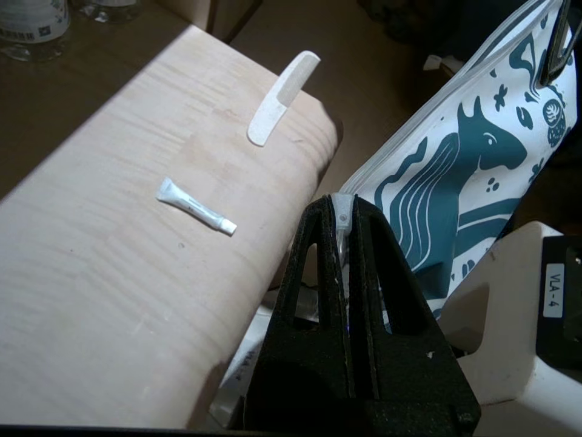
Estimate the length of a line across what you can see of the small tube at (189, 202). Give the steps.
True span ≈ 7.2 cm
Endpoints: (160, 187), (236, 228)
Span in pixels = √((236 − 160)² + (228 − 187)²) = 86 px
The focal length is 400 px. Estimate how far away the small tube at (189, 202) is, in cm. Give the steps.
Depth = focal length × true span / span in pixels = 400 × 7.2 / 86 = 33.5 cm
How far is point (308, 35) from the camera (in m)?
1.66
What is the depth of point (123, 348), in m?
0.28
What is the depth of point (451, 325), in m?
0.39
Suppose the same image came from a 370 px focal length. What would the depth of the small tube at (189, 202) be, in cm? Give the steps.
Depth = focal length × true span / span in pixels = 370 × 7.2 / 86 = 31.0 cm
